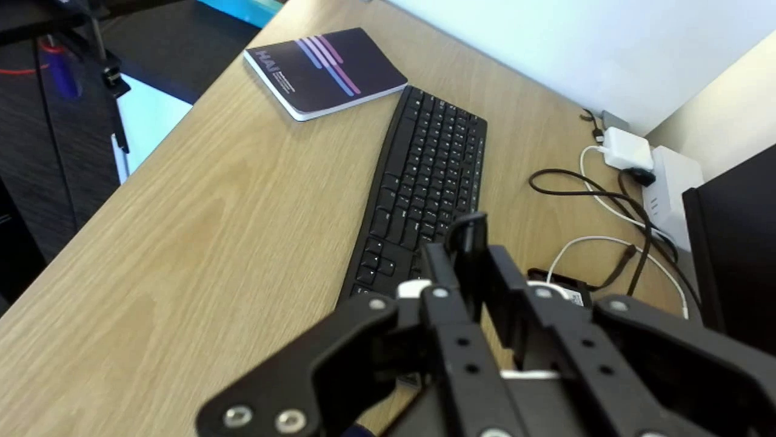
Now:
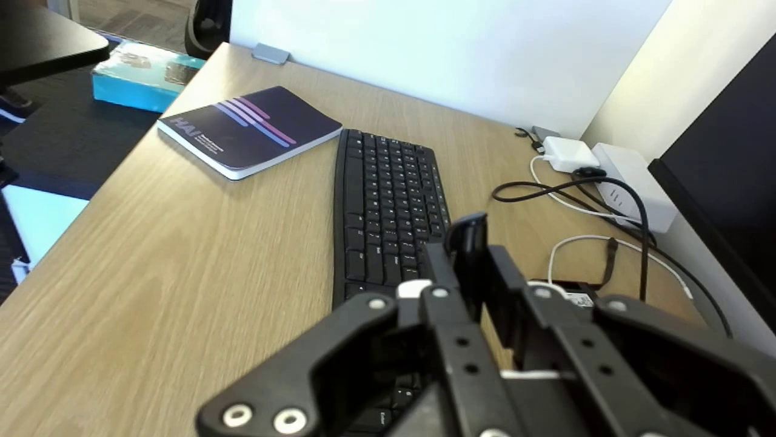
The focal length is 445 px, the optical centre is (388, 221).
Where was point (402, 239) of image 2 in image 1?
[427, 207]
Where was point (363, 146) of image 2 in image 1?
[420, 108]
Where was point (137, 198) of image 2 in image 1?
[217, 124]
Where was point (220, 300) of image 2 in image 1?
[266, 228]
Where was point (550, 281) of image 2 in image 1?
[551, 279]
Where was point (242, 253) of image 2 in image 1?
[291, 191]
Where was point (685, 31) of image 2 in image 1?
out of view
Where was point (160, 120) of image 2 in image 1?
[246, 50]
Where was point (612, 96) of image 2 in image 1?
[701, 94]
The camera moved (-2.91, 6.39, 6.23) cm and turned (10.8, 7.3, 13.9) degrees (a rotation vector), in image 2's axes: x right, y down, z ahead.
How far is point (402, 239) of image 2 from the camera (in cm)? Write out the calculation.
Match in image 1: (427, 207)
Lens distortion: small
Without the rotation = (427, 207) rotated by (-10.8, -7.3, -13.9) degrees = (376, 288)
Disparity in y = 288 - 239 = 49 px
Pixels from centre = 288 - 221 = 67 px
Depth = (focal length * move down - pixels from centre * move ahead) / disparity = (445 * 6.39 - 67 * 6.23) / 49 = (2843.55 - 417.41) / 49 = 2426.14 / 49 = 49.5 cm
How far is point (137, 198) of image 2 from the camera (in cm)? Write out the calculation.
Match in image 1: (217, 124)
Lens distortion: small
Without the rotation = (217, 124) rotated by (-10.8, -7.3, -13.9) degrees = (142, 258)
Disparity in y = 258 - 198 = 60 px
Pixels from centre = 258 - 221 = 37 px
Depth = (focal length * move down - pixels from centre * move ahead) / disparity = (445 * 6.39 - 37 * 6.23) / 60 = (2843.55 - 230.51) / 60 = 2613.04 / 60 = 43.6 cm
